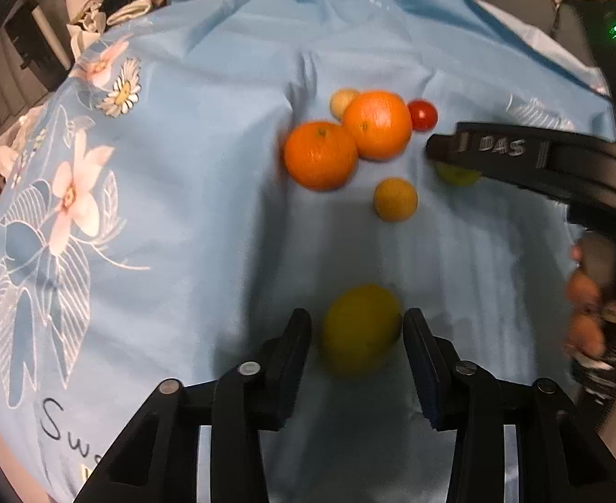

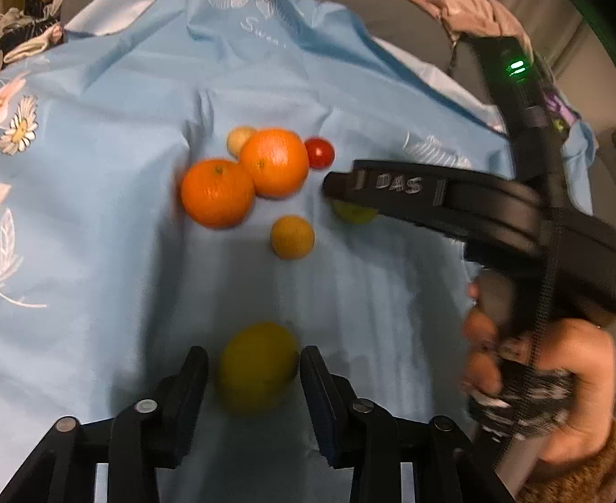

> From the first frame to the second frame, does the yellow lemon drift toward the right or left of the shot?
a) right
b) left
b
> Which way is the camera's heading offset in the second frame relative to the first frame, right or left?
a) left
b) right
b
